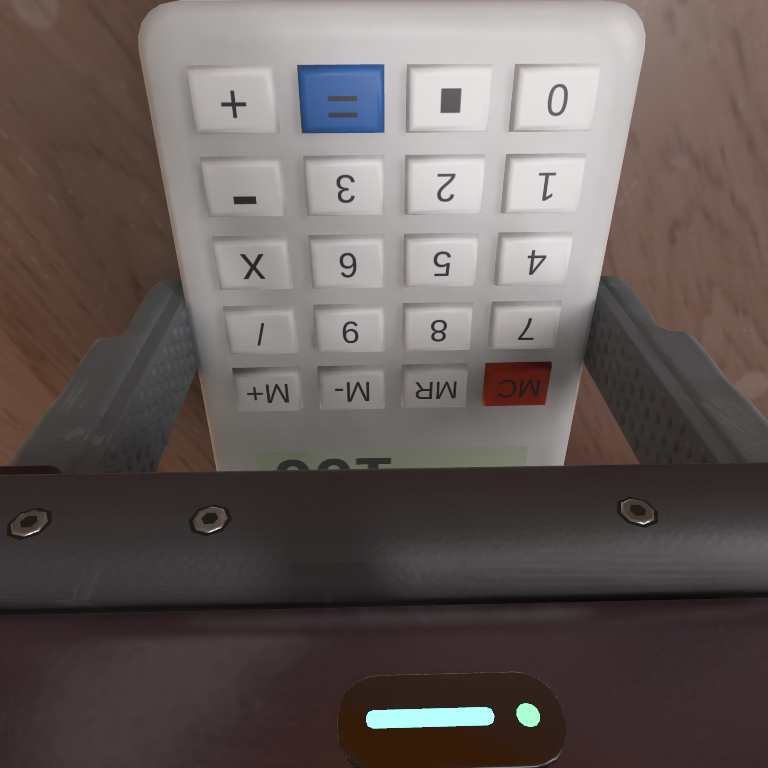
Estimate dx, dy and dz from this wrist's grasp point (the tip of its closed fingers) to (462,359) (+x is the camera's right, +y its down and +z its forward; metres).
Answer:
(0.018, 0.013, -0.007)

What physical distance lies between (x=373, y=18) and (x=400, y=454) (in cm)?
10.5

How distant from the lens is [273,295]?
0.474 ft

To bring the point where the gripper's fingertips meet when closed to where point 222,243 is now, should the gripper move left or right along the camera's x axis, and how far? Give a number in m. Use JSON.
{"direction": "left", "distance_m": 0.038}

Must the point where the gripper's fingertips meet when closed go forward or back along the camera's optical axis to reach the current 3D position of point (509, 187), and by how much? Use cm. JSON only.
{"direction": "back", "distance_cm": 3.2}

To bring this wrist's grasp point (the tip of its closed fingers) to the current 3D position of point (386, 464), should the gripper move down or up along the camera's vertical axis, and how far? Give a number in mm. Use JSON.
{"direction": "down", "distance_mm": 42}

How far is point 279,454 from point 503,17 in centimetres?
11.6

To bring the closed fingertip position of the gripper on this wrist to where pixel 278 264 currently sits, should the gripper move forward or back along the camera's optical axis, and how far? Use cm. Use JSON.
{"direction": "back", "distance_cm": 2.5}

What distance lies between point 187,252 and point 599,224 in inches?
3.69

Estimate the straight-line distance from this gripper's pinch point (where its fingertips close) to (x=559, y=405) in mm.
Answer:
52

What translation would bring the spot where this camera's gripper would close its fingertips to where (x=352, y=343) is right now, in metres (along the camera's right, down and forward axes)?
(-0.010, 0.009, -0.014)

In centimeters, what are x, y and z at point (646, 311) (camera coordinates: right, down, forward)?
(6.1, -1.7, 14.3)

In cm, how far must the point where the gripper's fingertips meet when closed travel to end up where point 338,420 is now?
3.2

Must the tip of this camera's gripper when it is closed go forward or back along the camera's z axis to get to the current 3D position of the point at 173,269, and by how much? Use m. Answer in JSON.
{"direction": "forward", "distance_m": 0.042}

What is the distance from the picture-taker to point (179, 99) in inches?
4.80

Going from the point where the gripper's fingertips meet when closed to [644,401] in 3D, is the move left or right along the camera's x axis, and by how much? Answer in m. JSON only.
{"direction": "right", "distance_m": 0.052}

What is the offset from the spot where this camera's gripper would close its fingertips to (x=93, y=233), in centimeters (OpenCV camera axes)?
(-9.6, -2.9, 3.4)

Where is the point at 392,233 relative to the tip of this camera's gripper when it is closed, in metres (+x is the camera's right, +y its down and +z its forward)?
(0.000, -0.015, -0.025)

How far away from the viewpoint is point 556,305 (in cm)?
14.7

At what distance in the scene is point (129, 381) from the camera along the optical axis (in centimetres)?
11.8
